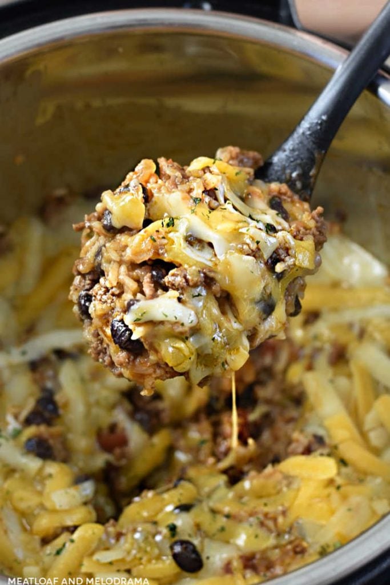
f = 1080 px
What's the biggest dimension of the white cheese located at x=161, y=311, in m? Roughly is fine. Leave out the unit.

0.02

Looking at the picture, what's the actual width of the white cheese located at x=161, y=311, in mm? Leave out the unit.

8

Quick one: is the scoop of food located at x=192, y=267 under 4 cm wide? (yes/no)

no

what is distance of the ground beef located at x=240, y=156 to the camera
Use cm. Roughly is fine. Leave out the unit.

40

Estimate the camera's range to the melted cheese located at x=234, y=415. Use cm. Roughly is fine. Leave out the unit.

43

